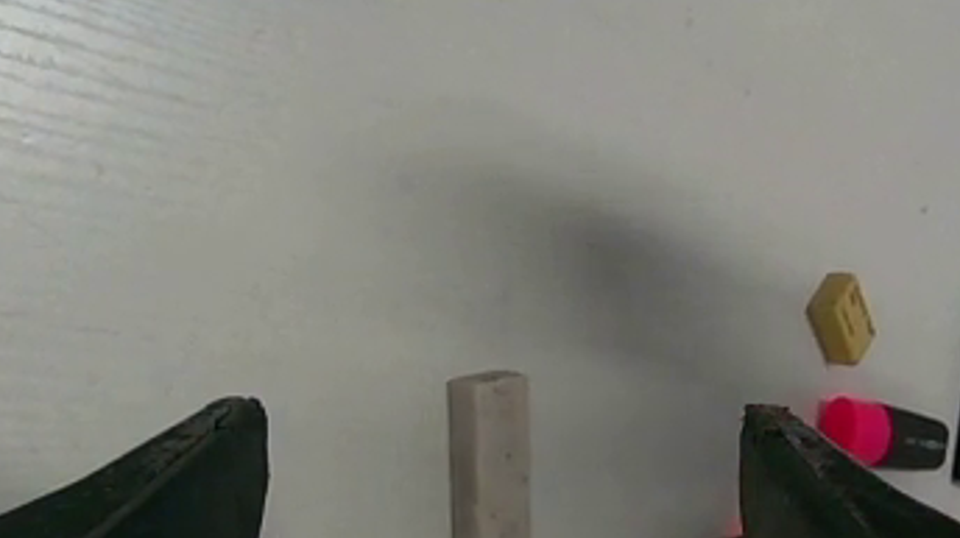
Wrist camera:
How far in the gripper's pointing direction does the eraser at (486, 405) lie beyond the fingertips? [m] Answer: 0.086 m
